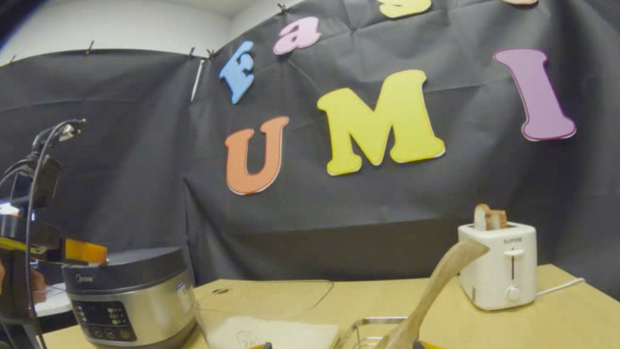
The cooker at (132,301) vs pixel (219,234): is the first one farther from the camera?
No.
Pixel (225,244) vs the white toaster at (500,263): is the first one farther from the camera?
Yes.
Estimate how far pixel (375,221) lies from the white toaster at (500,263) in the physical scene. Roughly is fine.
38 centimetres.
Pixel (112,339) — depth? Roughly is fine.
31 centimetres.
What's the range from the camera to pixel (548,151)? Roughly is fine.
50 centimetres.
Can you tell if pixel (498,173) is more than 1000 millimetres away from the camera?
No.
